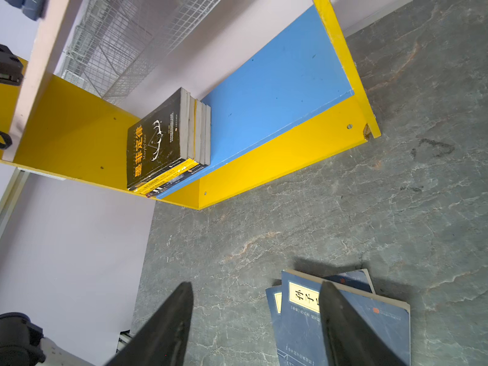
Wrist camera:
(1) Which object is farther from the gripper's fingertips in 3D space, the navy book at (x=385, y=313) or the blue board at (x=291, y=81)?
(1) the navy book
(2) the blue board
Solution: 2
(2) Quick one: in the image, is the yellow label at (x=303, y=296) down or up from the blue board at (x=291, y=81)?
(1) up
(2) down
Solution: 2
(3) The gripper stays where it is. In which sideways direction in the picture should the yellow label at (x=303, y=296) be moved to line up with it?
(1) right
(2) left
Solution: 2
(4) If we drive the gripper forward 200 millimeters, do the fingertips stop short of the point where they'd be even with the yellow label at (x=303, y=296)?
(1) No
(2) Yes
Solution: 1
